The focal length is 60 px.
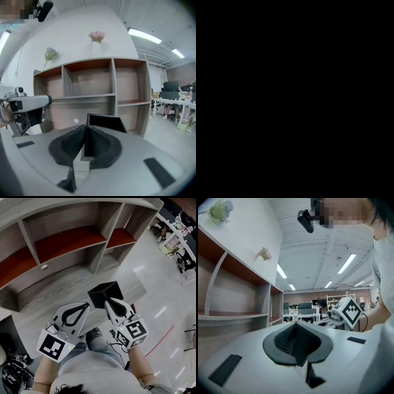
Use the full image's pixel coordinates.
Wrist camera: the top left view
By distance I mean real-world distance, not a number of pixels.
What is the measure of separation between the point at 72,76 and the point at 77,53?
227 millimetres

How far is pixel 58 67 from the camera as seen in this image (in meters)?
0.300

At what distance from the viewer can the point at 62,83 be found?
30.6 cm

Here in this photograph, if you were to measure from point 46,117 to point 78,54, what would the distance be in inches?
26.70

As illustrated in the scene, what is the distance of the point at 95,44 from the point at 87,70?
0.210 meters

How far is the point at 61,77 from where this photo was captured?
1.383 ft

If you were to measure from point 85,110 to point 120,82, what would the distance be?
13.98 inches

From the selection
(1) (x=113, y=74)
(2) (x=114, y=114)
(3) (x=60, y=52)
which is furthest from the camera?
(3) (x=60, y=52)

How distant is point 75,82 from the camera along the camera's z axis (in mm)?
437

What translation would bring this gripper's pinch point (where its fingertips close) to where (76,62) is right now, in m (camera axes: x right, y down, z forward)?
(-0.098, -0.269, 0.193)

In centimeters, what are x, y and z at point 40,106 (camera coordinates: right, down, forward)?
(-11.3, 1.7, 8.2)

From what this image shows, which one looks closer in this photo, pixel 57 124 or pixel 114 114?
pixel 114 114

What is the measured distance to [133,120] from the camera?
1.499ft

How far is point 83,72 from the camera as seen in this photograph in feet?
1.404

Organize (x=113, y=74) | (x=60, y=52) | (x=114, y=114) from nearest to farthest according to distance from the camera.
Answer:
1. (x=113, y=74)
2. (x=114, y=114)
3. (x=60, y=52)

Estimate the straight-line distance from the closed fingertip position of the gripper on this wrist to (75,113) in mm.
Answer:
391

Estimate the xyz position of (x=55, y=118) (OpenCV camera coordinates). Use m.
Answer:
(-0.405, 0.200, 0.455)

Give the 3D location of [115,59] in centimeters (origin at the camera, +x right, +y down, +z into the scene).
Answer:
(10.9, -22.8, 30.5)

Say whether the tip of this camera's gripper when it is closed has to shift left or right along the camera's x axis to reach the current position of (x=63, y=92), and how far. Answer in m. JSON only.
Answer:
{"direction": "left", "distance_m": 0.184}

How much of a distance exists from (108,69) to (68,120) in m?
0.548

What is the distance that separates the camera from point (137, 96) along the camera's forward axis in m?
0.451

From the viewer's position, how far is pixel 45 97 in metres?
0.092

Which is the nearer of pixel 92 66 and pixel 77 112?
pixel 92 66

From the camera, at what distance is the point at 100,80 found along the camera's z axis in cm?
43.8

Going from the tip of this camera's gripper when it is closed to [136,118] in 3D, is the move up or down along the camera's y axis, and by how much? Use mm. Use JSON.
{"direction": "down", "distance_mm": 123}

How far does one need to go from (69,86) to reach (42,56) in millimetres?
617

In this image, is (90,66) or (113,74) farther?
(90,66)
